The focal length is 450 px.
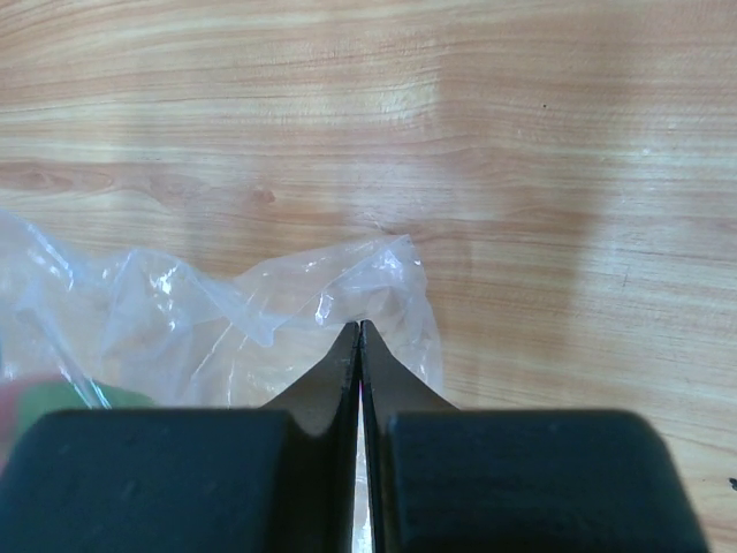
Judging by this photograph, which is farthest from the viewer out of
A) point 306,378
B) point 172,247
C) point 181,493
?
point 172,247

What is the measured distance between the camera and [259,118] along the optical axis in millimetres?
165

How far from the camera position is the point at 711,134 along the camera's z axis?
0.115 meters

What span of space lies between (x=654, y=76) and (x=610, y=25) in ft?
0.059

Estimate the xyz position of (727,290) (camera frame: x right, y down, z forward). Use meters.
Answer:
(0.101, 0.005, 0.122)

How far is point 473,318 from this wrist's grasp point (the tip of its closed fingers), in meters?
0.039

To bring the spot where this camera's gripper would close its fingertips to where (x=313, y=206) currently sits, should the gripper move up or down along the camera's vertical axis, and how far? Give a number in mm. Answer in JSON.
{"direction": "up", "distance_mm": 45}

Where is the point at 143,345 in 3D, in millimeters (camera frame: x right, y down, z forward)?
(-107, 34, 215)

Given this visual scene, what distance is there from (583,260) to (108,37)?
203 millimetres

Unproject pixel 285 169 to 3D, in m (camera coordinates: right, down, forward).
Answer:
(-0.029, -0.039, 0.166)

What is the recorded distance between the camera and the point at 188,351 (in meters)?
0.205

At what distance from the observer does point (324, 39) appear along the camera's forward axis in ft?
0.488

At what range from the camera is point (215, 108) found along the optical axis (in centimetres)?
17.1

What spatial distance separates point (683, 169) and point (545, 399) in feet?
0.262

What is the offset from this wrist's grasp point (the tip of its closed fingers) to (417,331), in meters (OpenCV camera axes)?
(0.020, 0.000, 0.010)

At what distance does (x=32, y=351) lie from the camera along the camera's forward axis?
9.93 inches

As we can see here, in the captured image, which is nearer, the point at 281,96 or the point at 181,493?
the point at 181,493

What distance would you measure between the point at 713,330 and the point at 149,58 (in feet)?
0.718

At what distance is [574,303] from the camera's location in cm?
13.8

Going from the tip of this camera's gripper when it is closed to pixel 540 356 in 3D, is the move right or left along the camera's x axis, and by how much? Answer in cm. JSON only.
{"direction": "right", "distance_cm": 5.9}

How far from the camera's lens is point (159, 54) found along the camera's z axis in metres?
0.175

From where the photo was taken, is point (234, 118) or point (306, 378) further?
point (234, 118)

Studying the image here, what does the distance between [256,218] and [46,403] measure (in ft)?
0.622

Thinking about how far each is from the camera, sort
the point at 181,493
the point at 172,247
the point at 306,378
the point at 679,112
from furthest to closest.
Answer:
the point at 172,247
the point at 679,112
the point at 306,378
the point at 181,493

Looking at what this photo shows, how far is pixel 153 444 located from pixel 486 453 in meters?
0.024

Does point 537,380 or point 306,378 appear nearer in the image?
point 306,378

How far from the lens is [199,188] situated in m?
0.183
